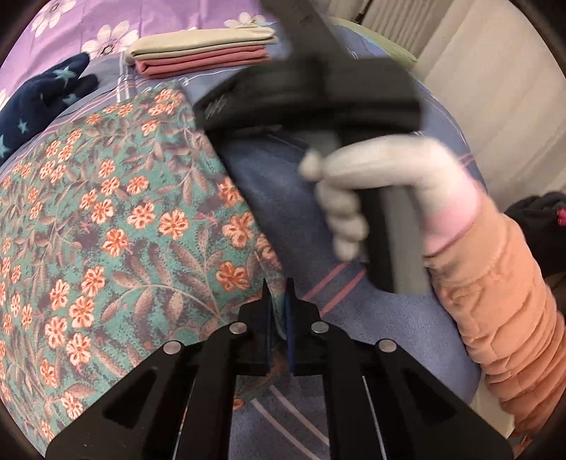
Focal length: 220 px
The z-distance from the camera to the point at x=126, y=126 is 14 cm.
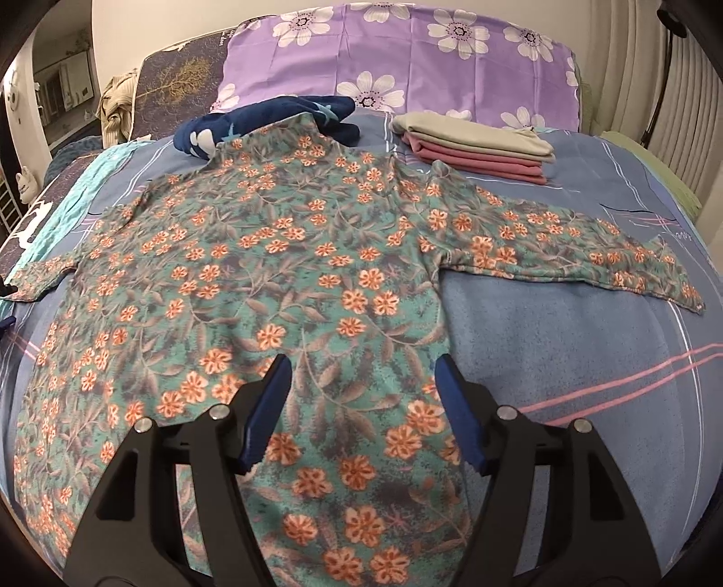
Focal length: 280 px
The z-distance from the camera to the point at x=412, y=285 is 19 cm.
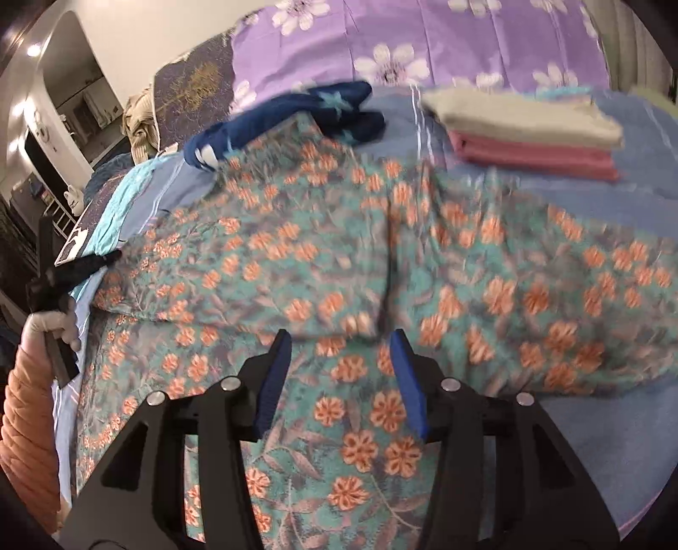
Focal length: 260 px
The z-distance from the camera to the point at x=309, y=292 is 17 cm.
